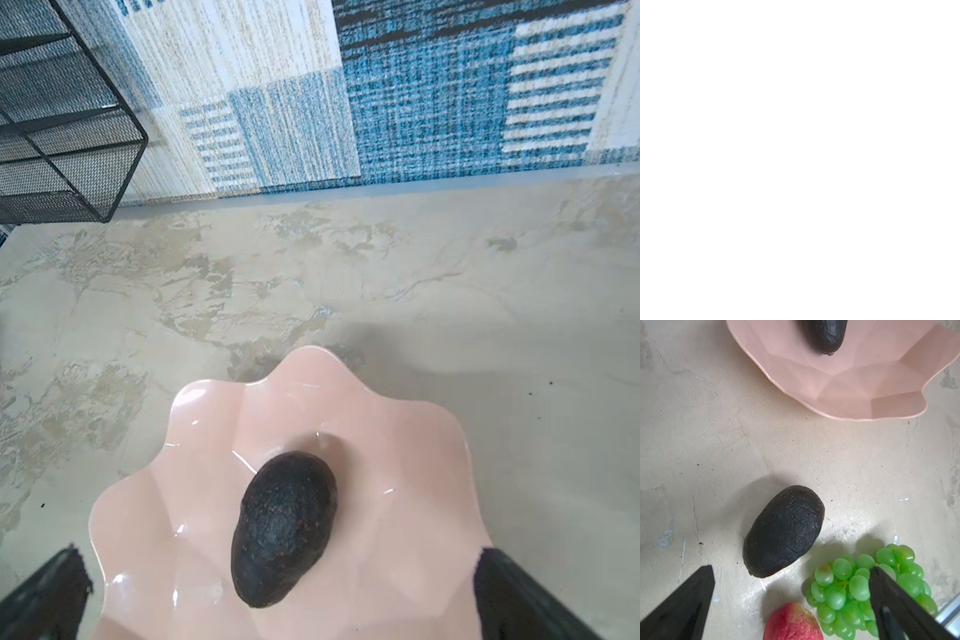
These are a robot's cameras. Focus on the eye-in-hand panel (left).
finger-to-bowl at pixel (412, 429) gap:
165 mm
